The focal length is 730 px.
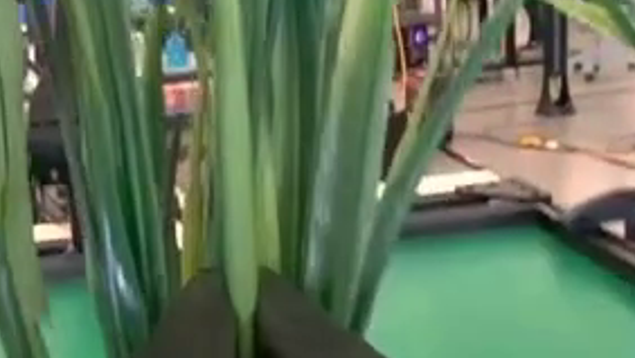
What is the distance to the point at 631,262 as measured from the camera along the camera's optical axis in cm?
54.1

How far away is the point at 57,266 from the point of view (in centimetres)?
60.8

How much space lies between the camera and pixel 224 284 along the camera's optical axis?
97mm

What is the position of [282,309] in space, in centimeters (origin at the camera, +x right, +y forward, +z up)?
(-0.5, 9.0, -1.6)

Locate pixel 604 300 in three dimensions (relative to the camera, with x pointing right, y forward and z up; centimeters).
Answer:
(17.9, 51.8, -7.9)

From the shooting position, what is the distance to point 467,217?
0.660 meters

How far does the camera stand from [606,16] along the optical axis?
0.285 metres

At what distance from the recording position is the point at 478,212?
0.664m

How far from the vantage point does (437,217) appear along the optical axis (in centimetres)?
66.1

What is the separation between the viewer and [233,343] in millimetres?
80

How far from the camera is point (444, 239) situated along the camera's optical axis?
25.35 inches
